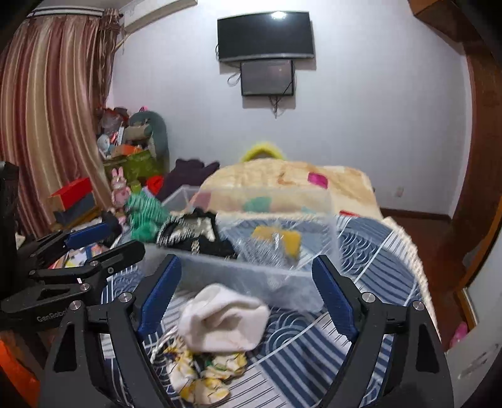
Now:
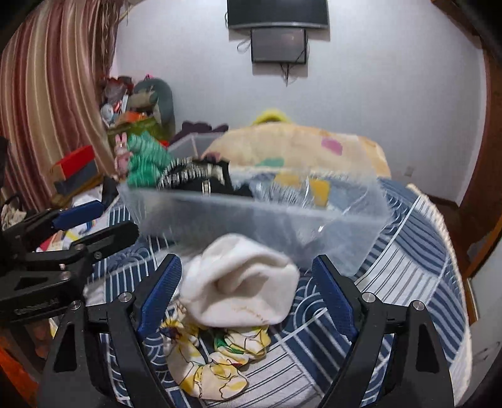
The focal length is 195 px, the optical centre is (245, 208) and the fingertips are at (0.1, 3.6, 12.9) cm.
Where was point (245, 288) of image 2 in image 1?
[225, 325]
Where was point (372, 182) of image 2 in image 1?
[334, 233]
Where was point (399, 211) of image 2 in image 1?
[367, 251]
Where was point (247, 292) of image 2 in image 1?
[227, 327]
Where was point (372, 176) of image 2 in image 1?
[336, 226]
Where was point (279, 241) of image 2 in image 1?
[254, 288]
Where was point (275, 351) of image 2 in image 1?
[251, 371]
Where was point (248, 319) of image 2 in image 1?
[228, 346]
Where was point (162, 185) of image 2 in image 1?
[159, 243]
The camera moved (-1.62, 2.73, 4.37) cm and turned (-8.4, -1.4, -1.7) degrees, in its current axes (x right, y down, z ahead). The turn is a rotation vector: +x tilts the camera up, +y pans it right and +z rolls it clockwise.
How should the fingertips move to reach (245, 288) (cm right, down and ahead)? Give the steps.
In image 1: (225, 325)
Lens distortion: too large to triangulate
Estimated depth: about 11.7 cm
Right of the camera: about 0.0 cm
Down from the camera: about 5.1 cm
Offset = (right, down, depth) - fingertips = (0.0, 5.1, 11.7) - (0.1, 3.6, 12.9) = (-0.1, 1.5, -1.2) cm
Between the fingers? maybe
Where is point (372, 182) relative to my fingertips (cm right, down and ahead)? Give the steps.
In image 1: (334, 233)
Lens distortion: too large to triangulate
Estimated depth: about 15.2 cm
Right of the camera: about 11.8 cm
Down from the camera: about -2.4 cm
Offset = (right, down, depth) - fingertips = (11.8, -2.4, 15.2) - (0.1, 3.6, 12.9) = (11.7, -6.0, 2.3) cm
Between the fingers? no
